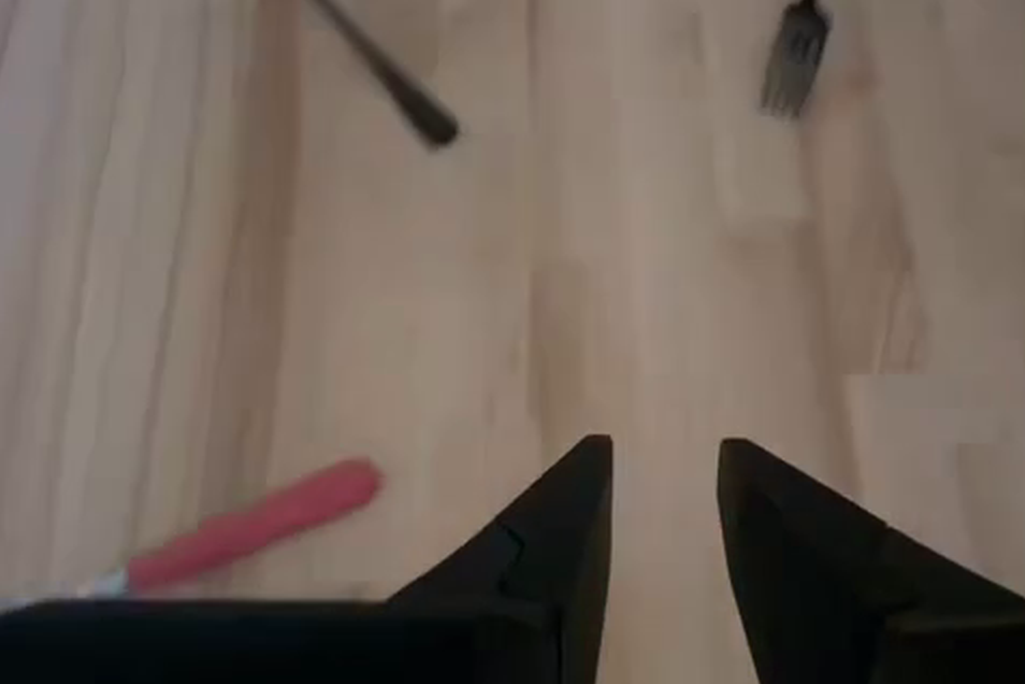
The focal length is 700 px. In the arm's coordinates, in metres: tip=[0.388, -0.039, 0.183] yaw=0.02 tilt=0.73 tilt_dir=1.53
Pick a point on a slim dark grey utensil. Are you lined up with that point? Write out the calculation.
Slim dark grey utensil: at (430, 119)
Going straight down, the gripper lands at: (616, 573)
Gap right in the image ≈ -0.093 m
Gap up in the image ≈ 0.211 m
Image right, in the arm's axes = (cos(yaw), sin(yaw)) = (cos(0.02), sin(0.02)) = (1.000, 0.020)
Image up, in the arm's axes = (-sin(yaw), cos(yaw)) = (-0.020, 1.000)
Move = gap right × image right + gap up × image up = -0.093 × (1.000, 0.020) + 0.211 × (-0.020, 1.000) = (-0.097, 0.209) m
Target = tip + move = (0.388, -0.039) + (-0.097, 0.209) = (0.291, 0.170) m
Distance to move = √((-0.097)² + 0.209²) = 0.230 m
Lined up (within 0.02 m)? 0.230 ≥ 0.02, so no
